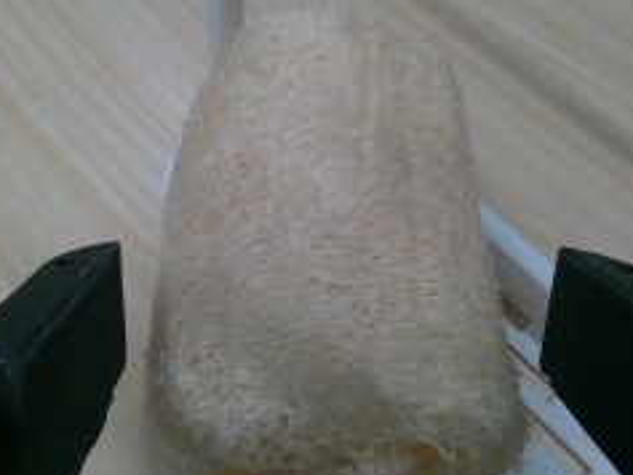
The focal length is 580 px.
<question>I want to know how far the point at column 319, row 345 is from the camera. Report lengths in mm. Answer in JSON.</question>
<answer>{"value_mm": 80}</answer>
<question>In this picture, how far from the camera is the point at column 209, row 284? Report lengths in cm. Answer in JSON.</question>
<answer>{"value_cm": 8.9}</answer>
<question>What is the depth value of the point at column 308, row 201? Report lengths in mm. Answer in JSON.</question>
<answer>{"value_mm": 90}</answer>
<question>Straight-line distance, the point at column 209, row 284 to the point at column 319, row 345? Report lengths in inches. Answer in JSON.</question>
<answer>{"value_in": 0.8}</answer>
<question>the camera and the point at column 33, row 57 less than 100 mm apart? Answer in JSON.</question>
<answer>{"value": false}</answer>
